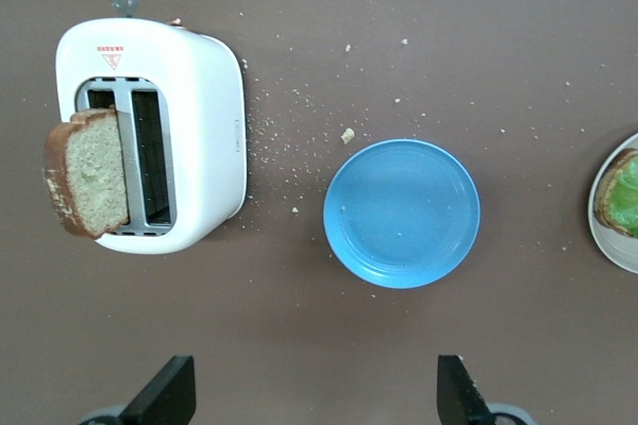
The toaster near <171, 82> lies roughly 30.2 centimetres from the fingertips.
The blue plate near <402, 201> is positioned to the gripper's right.
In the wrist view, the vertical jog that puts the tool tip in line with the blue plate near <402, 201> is 3.9 centimetres up.
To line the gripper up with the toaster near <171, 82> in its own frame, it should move 14.3 centimetres left and 15.7 centimetres up.
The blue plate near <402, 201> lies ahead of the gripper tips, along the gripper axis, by 38.0 centimetres.
